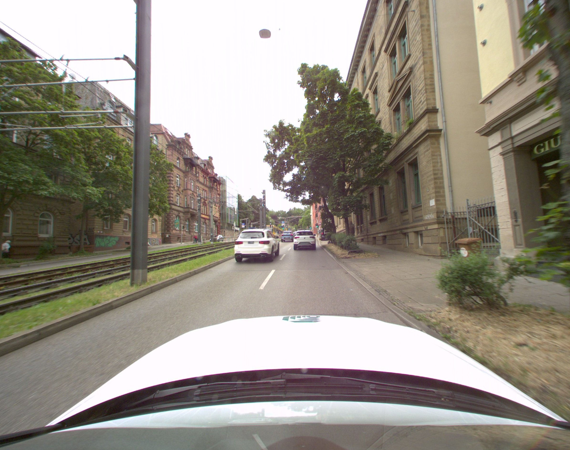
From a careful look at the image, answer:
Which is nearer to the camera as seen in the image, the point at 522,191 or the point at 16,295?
the point at 522,191

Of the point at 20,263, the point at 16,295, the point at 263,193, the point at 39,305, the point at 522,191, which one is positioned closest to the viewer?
the point at 39,305

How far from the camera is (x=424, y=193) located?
9.78 metres

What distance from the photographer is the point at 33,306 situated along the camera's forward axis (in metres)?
5.03

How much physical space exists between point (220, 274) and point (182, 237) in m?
41.4

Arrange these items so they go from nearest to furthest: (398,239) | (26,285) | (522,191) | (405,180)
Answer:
(522,191), (26,285), (405,180), (398,239)

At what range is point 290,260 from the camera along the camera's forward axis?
1169 centimetres

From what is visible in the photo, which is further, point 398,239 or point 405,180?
point 398,239

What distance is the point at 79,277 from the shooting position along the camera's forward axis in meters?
8.25

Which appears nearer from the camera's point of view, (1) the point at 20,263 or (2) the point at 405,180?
(2) the point at 405,180

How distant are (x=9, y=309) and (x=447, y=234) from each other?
41.5 feet

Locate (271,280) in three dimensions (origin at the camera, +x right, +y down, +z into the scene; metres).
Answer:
(-0.38, 1.72, 7.25)

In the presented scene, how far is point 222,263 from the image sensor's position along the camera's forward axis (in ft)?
36.2

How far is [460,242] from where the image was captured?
6484mm

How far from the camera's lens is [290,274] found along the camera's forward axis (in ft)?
26.5

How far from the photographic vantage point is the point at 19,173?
1423 centimetres

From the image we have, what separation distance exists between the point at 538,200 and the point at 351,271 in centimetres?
537

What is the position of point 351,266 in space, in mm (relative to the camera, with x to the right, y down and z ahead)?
(2638, 1627, 8898)

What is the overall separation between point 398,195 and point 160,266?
40.3 feet

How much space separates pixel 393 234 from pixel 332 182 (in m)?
5.01

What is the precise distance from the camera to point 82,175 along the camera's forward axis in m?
17.7

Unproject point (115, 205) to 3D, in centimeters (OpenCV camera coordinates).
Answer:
(-1667, -190, 2391)

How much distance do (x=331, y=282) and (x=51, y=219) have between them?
2811 centimetres
